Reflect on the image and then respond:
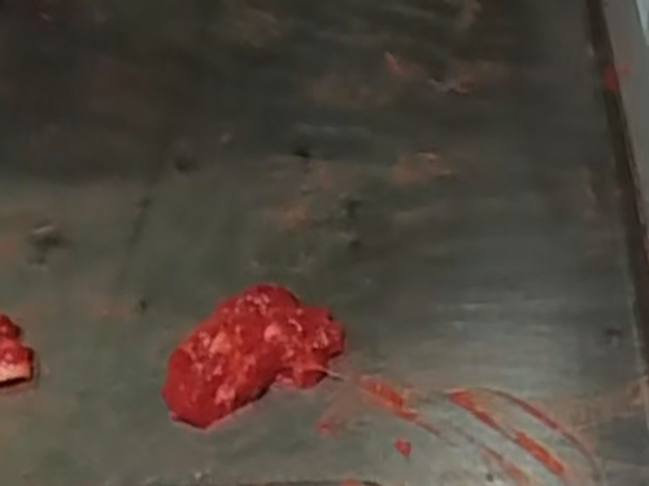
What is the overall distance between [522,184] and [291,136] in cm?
21.4

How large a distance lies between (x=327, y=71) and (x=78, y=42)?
0.907 ft

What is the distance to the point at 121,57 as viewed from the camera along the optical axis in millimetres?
994

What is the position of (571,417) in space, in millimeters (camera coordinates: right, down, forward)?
(159, 112, 623)

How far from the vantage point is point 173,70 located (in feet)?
3.19

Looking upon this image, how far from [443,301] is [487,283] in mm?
36

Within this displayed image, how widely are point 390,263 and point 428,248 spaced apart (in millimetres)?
32

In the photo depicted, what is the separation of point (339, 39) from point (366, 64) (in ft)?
0.15

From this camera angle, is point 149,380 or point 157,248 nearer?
point 149,380

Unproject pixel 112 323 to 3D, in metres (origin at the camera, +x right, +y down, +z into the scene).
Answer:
(-0.163, 0.062, 0.773)

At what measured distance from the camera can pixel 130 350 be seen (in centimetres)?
75.2

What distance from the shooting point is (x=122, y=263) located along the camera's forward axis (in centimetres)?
81.5

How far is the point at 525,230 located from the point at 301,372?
20.5 cm

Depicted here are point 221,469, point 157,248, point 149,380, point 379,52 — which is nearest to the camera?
point 221,469

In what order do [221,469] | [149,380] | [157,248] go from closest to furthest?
1. [221,469]
2. [149,380]
3. [157,248]

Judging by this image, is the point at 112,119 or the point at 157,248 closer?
the point at 157,248

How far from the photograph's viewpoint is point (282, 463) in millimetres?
654

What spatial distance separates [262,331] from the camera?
0.69 m

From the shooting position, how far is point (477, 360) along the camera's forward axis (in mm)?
670

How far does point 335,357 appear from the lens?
0.69 m

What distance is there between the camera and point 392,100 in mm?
888

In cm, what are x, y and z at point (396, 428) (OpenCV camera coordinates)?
(4.7, 12.2, 64.4)
